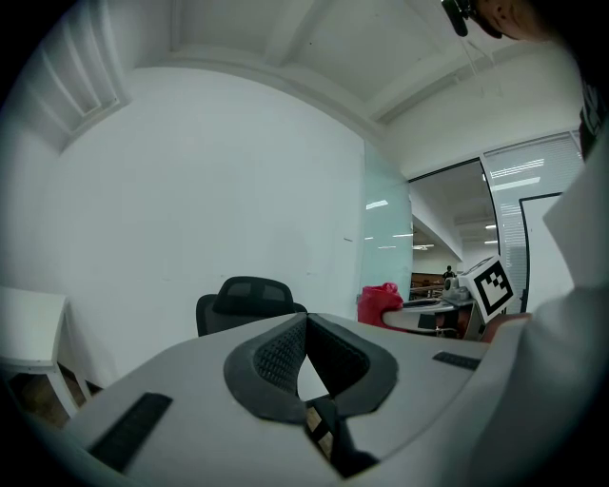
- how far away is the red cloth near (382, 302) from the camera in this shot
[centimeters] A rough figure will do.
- Approximately 18 cm.
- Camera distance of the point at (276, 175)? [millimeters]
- It's 828 mm away.
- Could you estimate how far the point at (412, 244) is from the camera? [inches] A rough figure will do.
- Roughly 55 in.
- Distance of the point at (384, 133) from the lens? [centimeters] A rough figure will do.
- About 178 cm from the camera.
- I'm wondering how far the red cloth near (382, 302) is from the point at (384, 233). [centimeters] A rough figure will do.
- roughly 121 cm
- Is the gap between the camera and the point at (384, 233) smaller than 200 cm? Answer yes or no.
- Yes.
